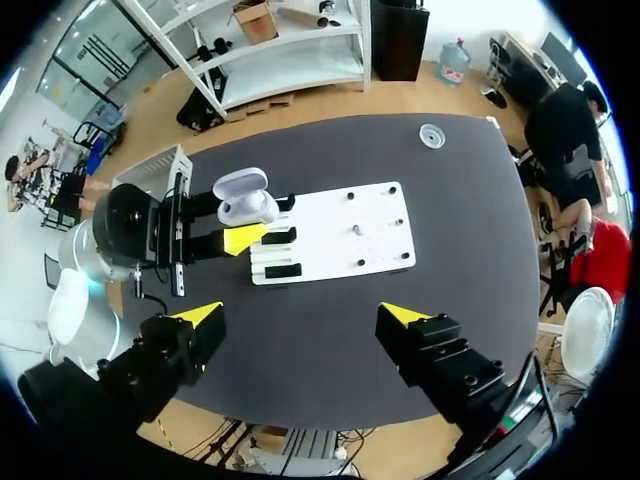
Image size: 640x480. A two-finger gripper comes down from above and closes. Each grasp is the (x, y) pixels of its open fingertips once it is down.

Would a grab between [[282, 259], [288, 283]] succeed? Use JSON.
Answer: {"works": true}

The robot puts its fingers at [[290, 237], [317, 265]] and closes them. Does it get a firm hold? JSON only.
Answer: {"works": false, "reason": "slips"}

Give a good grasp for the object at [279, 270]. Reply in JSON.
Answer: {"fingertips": [[285, 260], [287, 283]]}

